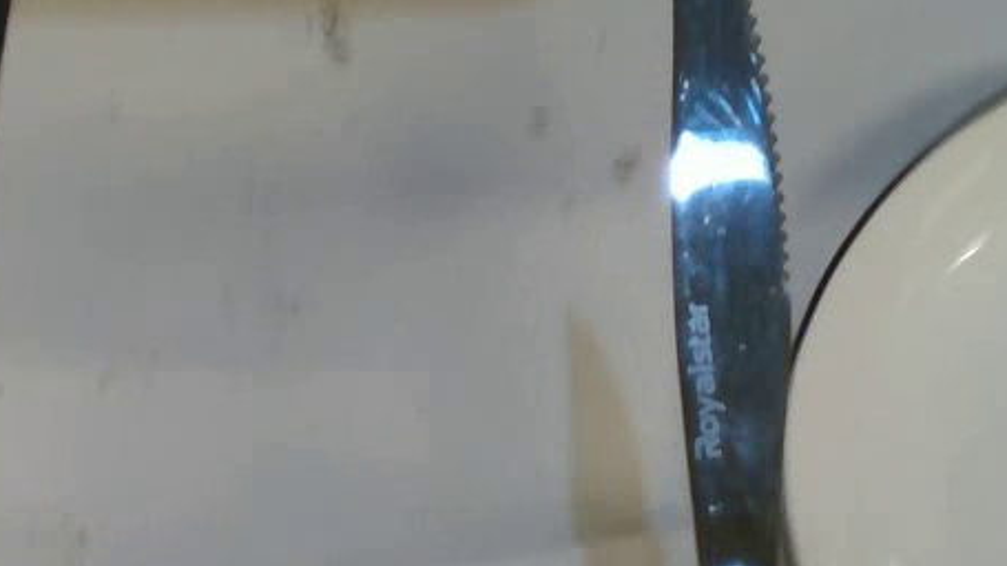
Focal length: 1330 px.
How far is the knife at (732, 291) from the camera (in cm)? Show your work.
Real span ~ 1.4 cm
Endpoints: (676, 295), (784, 289)
Span in the image = sqrt((784 - 676)**2 + (295 - 289)**2) = 108 px
Depth = focal length * real span / span in the image = 1330 * 1.4 / 108 = 17.2 cm
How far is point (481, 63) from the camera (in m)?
0.36
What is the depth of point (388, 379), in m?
0.34
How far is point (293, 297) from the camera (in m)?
0.35
